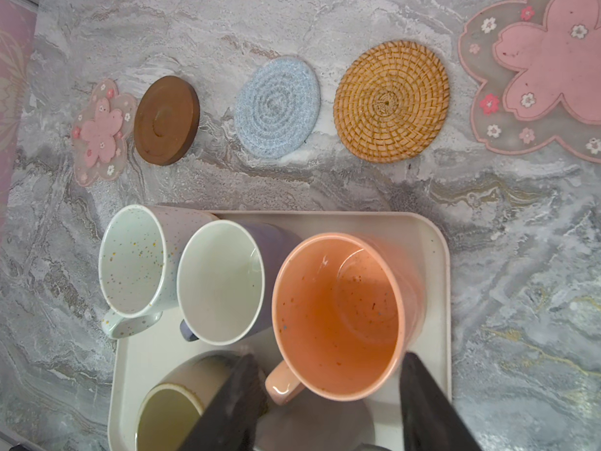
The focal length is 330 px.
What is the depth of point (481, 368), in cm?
24.3
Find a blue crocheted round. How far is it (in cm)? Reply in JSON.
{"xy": [276, 110], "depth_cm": 35.1}
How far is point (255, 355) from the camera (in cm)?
32.3
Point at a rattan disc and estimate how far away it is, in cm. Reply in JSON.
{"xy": [393, 91], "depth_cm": 29.7}
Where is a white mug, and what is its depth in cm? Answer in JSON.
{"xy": [146, 235], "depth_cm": 32.6}
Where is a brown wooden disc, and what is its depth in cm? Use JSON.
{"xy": [169, 108], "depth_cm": 42.2}
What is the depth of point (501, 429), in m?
0.233
